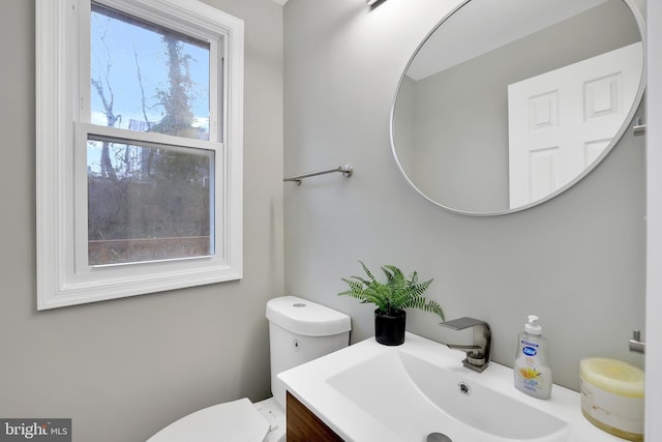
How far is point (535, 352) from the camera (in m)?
0.658
